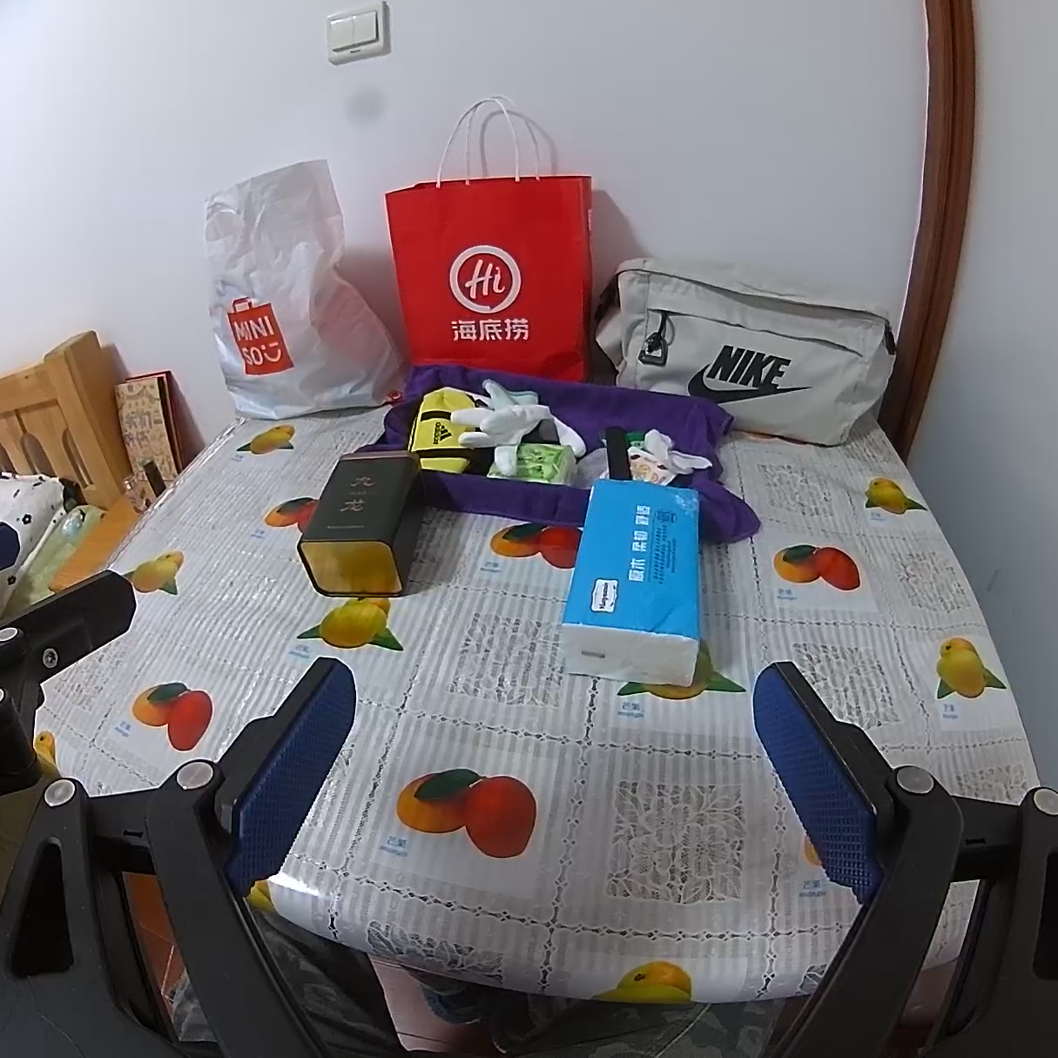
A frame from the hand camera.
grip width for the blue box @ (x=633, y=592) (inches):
3.3
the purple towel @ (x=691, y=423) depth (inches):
22.6
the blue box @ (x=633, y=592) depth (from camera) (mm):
343
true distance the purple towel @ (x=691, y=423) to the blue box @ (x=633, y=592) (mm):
295
